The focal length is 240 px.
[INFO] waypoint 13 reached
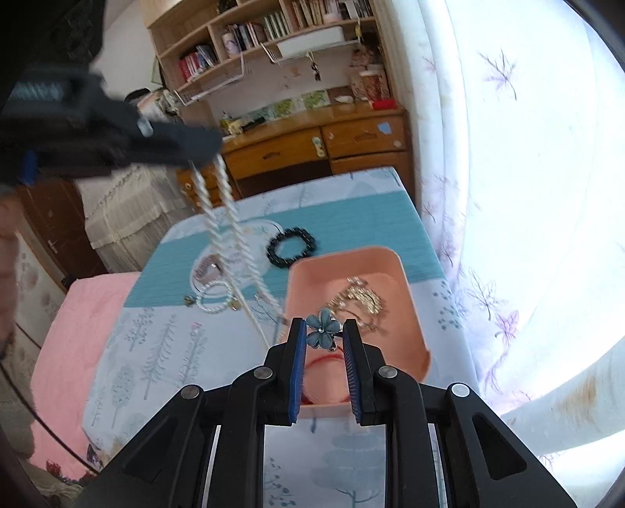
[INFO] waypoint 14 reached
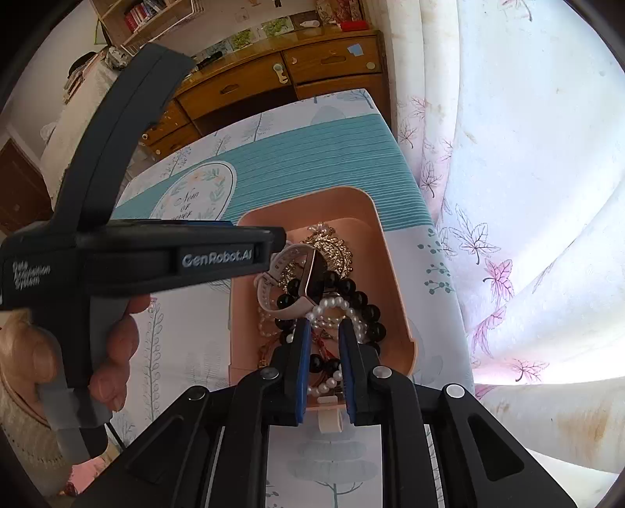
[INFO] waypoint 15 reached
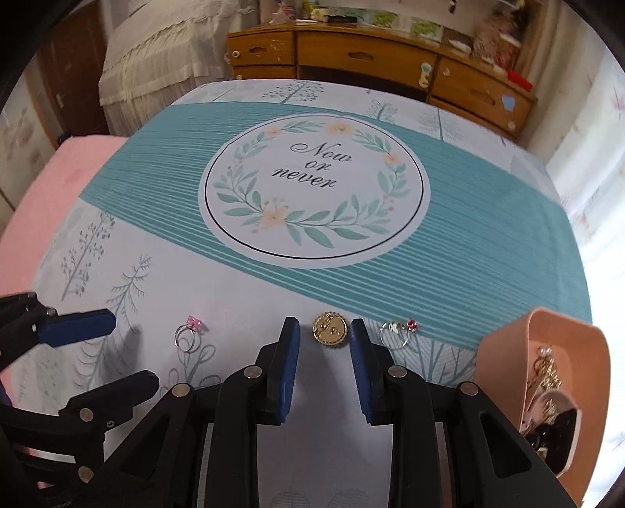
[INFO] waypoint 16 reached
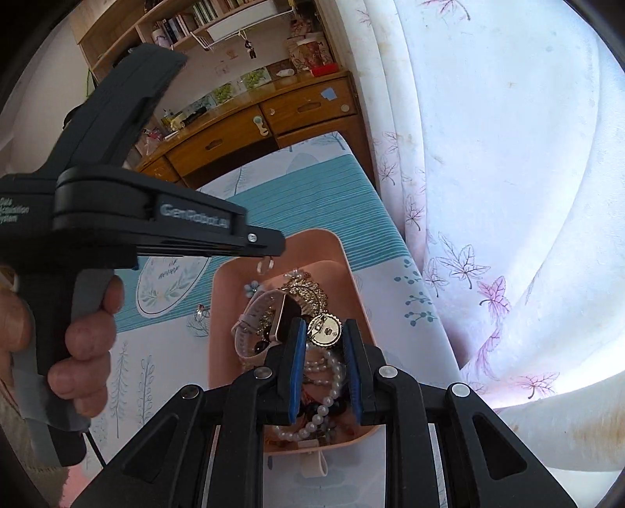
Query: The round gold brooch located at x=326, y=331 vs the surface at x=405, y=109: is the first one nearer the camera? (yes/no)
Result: Yes
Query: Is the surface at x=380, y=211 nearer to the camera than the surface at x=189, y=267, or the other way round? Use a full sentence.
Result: Looking at the surface at x=189, y=267 and the surface at x=380, y=211, what sits nearer the lens is the surface at x=380, y=211.
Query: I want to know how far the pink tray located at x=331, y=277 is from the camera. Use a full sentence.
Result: Measured from the camera, the pink tray located at x=331, y=277 is 23.4 cm away.
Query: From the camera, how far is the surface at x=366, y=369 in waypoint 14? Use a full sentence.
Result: The z-distance from the camera to the surface at x=366, y=369 in waypoint 14 is 8.3 cm.
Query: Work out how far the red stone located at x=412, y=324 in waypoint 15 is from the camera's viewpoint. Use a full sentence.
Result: The z-distance from the camera to the red stone located at x=412, y=324 in waypoint 15 is 12.7 cm.
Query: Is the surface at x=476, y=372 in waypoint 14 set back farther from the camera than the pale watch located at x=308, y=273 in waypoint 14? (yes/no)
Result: Yes
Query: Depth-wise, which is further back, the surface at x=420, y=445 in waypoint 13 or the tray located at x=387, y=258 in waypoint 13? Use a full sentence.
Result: Of the surface at x=420, y=445 in waypoint 13 and the tray located at x=387, y=258 in waypoint 13, the one sitting further away is the tray located at x=387, y=258 in waypoint 13.
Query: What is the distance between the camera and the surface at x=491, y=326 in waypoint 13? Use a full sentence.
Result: From where the picture was taken, the surface at x=491, y=326 in waypoint 13 is about 37.3 cm away.
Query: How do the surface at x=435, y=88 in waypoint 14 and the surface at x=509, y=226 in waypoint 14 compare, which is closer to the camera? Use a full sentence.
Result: Of the surface at x=435, y=88 in waypoint 14 and the surface at x=509, y=226 in waypoint 14, the camera is closer to the surface at x=509, y=226 in waypoint 14.
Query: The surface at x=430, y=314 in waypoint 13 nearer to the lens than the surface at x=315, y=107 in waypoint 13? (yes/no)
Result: Yes
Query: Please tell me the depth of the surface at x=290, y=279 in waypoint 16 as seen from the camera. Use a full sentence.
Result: The surface at x=290, y=279 in waypoint 16 has a depth from the camera of 24.8 cm.
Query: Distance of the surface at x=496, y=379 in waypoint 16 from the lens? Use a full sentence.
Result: The surface at x=496, y=379 in waypoint 16 has a depth from the camera of 20.4 cm.
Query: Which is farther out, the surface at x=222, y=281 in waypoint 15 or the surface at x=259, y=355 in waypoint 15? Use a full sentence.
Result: Depth comparison of the surface at x=222, y=281 in waypoint 15 and the surface at x=259, y=355 in waypoint 15: the farther is the surface at x=222, y=281 in waypoint 15.
